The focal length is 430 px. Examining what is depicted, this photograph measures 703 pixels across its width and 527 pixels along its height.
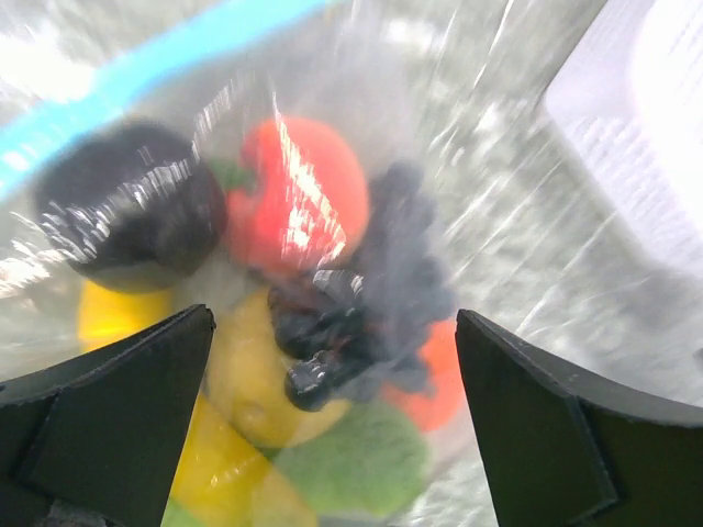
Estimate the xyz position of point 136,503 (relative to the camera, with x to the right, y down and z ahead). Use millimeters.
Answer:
(-49, 55, 99)

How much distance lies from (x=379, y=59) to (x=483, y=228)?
0.439 feet

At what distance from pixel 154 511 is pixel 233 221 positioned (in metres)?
0.109

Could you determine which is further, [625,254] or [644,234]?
[625,254]

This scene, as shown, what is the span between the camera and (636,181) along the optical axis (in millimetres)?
276

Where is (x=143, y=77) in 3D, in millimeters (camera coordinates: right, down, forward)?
(-100, -91, 206)

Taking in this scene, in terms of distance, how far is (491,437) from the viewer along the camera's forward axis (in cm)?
11.2

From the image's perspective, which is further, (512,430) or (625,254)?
(625,254)

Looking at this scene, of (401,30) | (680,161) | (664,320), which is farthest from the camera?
(664,320)

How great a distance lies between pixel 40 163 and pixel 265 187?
0.108 m

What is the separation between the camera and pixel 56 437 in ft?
0.233

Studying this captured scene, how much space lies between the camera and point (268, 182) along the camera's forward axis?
0.176m

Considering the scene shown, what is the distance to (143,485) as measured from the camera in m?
0.102

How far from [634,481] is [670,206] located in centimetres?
27.2

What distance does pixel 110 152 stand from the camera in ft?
0.473

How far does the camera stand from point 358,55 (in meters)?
0.251

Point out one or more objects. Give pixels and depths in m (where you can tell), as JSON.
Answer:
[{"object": "lemon", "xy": [254, 368]}, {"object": "dark ball", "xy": [126, 210], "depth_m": 0.140}]

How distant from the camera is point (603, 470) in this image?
0.205 feet
